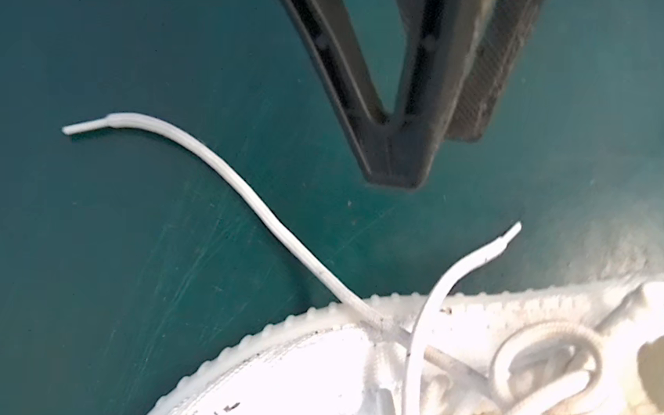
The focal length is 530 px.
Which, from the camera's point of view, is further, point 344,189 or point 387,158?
point 344,189

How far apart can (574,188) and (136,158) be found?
0.187m

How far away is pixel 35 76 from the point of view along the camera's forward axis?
0.249 metres

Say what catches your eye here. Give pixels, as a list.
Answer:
- laces (262, 211)

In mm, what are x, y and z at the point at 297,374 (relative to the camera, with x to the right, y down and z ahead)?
(-11, 51, 166)

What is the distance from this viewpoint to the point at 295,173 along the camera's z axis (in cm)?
23.1

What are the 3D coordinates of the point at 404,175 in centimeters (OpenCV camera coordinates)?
(1.7, -0.6, 12.2)

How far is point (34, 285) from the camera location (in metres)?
0.213

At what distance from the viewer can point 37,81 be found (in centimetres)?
24.8

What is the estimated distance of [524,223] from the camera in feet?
0.724

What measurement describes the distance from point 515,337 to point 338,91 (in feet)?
0.275

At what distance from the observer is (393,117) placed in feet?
0.381

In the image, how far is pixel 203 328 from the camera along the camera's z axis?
0.205 metres

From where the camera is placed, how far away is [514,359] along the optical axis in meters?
0.151

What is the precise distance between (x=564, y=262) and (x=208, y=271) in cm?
14.7

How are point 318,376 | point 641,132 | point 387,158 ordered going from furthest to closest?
point 641,132, point 318,376, point 387,158

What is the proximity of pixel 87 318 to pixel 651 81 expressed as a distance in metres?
0.265

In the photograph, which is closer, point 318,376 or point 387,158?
point 387,158
